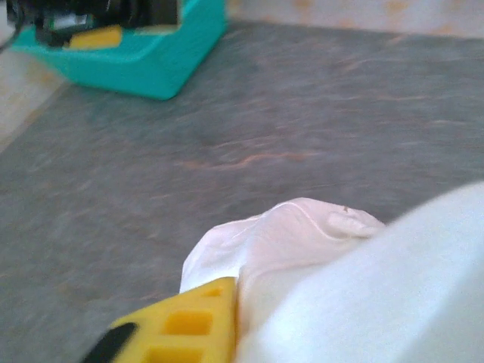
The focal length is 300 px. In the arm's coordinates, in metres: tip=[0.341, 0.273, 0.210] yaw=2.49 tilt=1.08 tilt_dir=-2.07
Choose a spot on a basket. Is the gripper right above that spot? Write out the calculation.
Basket: at (150, 66)
Where the gripper would land: (309, 347)
Offset right in the image ≈ -0.161 m
Offset up in the image ≈ 0.321 m
Image right, in the arm's axes = (cos(yaw), sin(yaw)) = (cos(2.49), sin(2.49)) = (-0.795, 0.606)
Image up, in the arm's axes = (-sin(yaw), cos(yaw)) = (-0.606, -0.795)
Move = offset right × image right + offset up × image up = -0.161 × (-0.795, 0.606) + 0.321 × (-0.606, -0.795) = (-0.067, -0.353) m
New position = tip + move = (0.341, 0.273) + (-0.067, -0.353) = (0.274, -0.080) m
Length of the move = √((-0.067)² + (-0.353)²) = 0.359 m
Lined up (within 0.02 m)? 0.359 ≥ 0.02, so no
